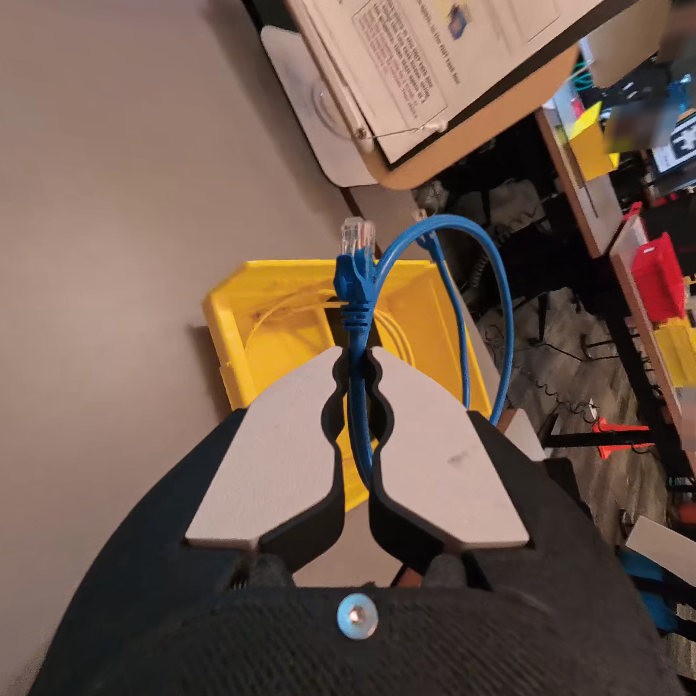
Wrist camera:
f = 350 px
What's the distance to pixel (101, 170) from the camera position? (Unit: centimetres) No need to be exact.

33 cm.

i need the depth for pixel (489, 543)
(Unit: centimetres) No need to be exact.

6 cm.

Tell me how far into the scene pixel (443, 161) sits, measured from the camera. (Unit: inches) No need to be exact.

16 in.

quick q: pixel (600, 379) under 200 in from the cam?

Yes.

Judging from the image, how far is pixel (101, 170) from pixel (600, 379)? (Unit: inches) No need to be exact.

158 in.

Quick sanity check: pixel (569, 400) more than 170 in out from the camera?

No.

